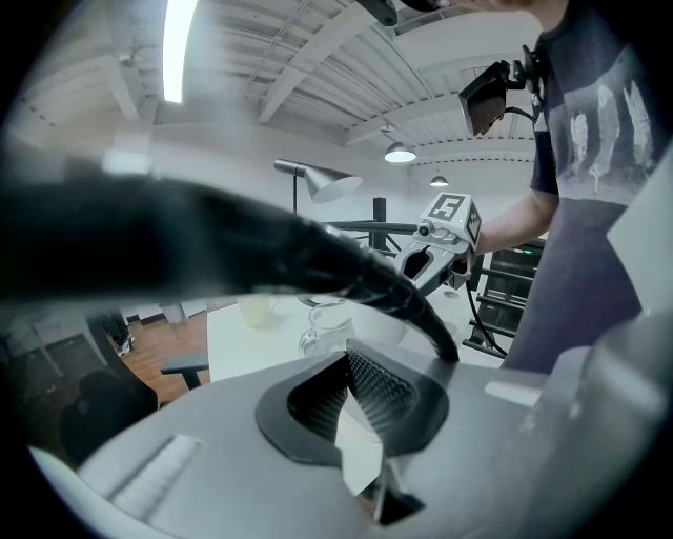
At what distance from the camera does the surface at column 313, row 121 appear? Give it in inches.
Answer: 93.2 inches
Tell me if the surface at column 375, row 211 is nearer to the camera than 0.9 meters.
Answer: no
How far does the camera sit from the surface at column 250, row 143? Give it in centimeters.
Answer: 191.8 centimeters
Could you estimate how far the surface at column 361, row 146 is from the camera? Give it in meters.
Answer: 3.145 meters
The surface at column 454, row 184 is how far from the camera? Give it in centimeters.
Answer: 382.0 centimeters
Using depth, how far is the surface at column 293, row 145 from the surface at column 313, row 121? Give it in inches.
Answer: 28.3 inches
